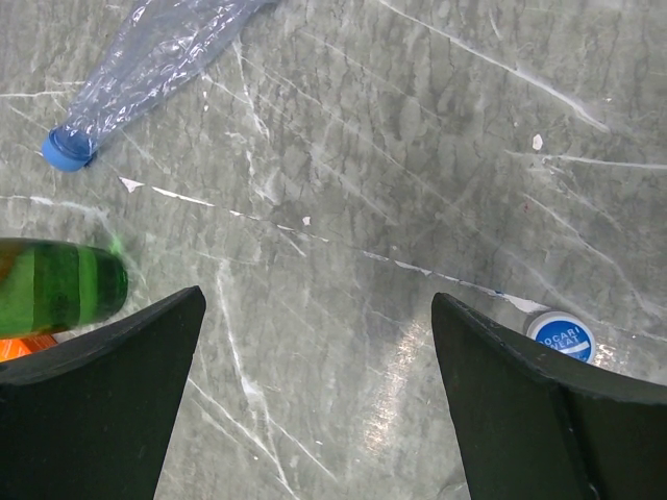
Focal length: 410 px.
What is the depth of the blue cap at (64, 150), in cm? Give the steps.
Physical size ≈ 3.4 cm
Opposite edges: (51, 165), (81, 134)
Apparent size = √((81 - 51)² + (165 - 134)²) = 43 px
Distance = focal length · physical size / apparent size = 410 · 3.4 / 43 = 32.4 cm
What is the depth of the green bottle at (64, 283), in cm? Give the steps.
Physical size ≈ 6.3 cm
Opposite edges: (64, 243), (64, 330)
Apparent size = 330 - 243 = 87 px
Distance = focal length · physical size / apparent size = 410 · 6.3 / 87 = 29.7 cm
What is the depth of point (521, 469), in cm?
7.8
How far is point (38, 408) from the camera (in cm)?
6.8
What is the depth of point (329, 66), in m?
0.267
